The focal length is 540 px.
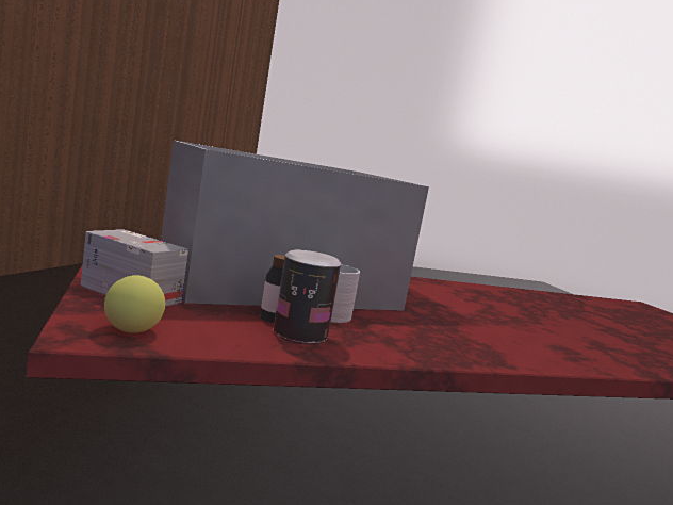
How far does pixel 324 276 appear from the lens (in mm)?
678

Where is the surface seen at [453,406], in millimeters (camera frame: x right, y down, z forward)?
(546, 720, 2525)

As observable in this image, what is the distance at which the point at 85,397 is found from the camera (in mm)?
2017

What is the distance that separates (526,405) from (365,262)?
214.8 centimetres

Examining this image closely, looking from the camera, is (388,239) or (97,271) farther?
(388,239)

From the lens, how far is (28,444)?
1.68 m

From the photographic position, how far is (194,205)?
77.1 centimetres

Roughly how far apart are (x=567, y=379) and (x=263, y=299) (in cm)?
44.0

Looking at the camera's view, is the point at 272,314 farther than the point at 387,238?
No

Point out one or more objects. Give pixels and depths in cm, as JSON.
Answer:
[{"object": "box", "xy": [132, 259], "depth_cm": 71.6}, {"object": "can", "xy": [307, 296], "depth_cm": 67.8}, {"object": "ball", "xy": [134, 304], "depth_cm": 59.8}]

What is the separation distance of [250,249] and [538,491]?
1656 mm

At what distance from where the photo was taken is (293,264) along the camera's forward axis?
0.68m

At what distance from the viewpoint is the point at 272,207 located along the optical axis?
0.80 metres

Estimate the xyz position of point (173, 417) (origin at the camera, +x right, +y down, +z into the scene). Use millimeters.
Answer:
(-603, 607, 1992)

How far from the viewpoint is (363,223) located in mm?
873

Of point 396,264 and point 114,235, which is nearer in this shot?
point 114,235

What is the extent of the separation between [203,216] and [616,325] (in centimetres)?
88.8

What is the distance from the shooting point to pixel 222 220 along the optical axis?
77.0 centimetres
